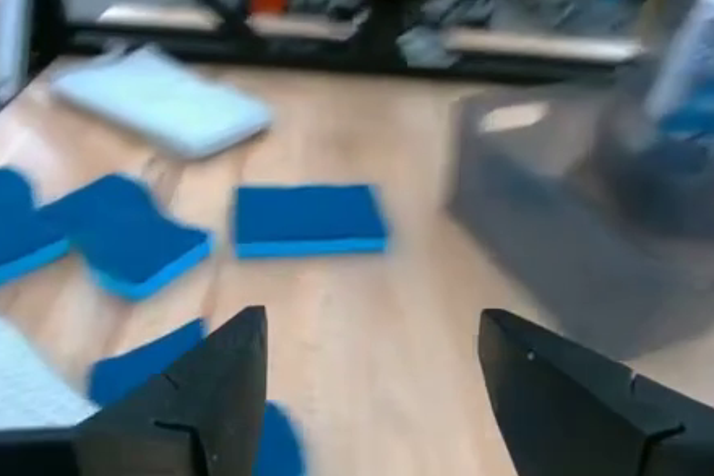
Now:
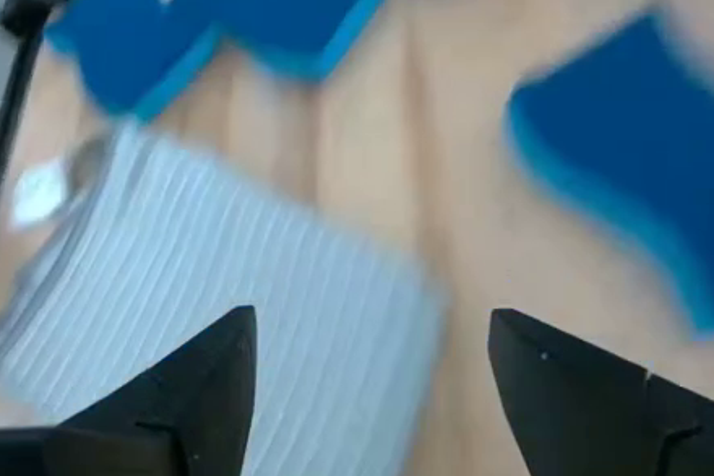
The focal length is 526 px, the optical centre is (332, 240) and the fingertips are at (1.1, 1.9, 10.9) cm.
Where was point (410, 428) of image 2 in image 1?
out of view
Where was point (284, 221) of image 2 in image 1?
[62, 398]
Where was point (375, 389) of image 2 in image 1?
out of view
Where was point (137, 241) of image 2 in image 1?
out of view
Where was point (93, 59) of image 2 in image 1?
out of view
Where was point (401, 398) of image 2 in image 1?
out of view
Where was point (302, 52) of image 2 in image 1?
[129, 278]
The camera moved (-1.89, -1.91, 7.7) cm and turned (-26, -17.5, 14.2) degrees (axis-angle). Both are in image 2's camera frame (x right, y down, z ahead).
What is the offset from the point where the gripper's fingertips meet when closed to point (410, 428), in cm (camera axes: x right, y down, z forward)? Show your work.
Match in image 1: out of view, so can't triangulate
Estimated depth ≈ 16.2 cm
Right of the camera = (x − centre x) × depth / focal length = (410 − 332) × 16.2 / 526 = 2.4 cm
Down from the camera = (y − centre y) × depth / focal length = (428 − 240) × 16.2 / 526 = 5.8 cm
Offset = (right, down, depth) − fingertips = (2.4, 5.8, 16.2) − (1.1, 1.9, 10.9) = (1.3, 3.9, 5.3) cm
Between the fingers? no
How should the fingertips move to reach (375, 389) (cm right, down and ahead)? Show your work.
Match in image 1: out of view, so can't triangulate
Estimated depth ≈ 15.5 cm
Right of the camera = (x − centre x) × depth / focal length = (375 − 332) × 15.5 / 526 = 1.3 cm
Down from the camera = (y − centre y) × depth / focal length = (389 − 240) × 15.5 / 526 = 4.4 cm
Offset = (right, down, depth) − fingertips = (1.3, 4.4, 15.5) − (1.1, 1.9, 10.9) = (0.2, 2.5, 4.6) cm
Between the fingers? no
